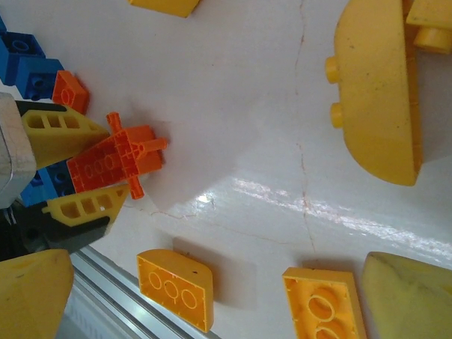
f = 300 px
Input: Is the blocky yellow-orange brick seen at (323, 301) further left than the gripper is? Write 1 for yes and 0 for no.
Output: 0
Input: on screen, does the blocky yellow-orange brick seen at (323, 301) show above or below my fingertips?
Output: Below
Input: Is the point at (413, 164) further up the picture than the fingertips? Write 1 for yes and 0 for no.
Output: 1
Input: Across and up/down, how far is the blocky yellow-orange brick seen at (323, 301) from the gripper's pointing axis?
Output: Right 5.1 cm and down 5.1 cm
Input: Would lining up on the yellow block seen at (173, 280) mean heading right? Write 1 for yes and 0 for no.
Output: 0
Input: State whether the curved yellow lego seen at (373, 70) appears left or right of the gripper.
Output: Right
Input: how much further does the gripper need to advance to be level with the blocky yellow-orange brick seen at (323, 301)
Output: 2.6 cm
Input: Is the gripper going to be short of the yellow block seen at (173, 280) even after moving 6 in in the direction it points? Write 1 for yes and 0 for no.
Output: 0
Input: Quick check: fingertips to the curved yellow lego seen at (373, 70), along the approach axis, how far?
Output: 2.2 cm
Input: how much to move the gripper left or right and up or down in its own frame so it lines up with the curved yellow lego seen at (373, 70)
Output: Right 4.7 cm and up 5.7 cm
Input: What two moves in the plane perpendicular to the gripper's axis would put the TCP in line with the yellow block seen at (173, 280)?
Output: Left 2.8 cm and down 8.4 cm
